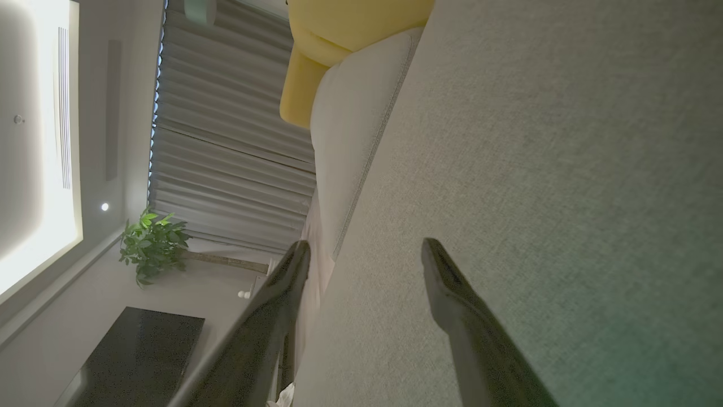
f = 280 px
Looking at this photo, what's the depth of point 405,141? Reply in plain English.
The distance between the camera and point 405,141 comes out to 28.3 centimetres.
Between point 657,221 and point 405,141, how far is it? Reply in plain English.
The 3D distance between point 405,141 and point 657,221 comes to 21.9 centimetres.
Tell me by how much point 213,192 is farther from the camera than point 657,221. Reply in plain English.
The depth of point 213,192 exceeds that of point 657,221 by 362.2 centimetres.
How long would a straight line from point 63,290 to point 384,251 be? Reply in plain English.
A straight line from point 63,290 to point 384,251 would be 369.8 centimetres long.
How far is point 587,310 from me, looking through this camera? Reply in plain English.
From where the picture was taken, point 587,310 is about 10.4 centimetres away.
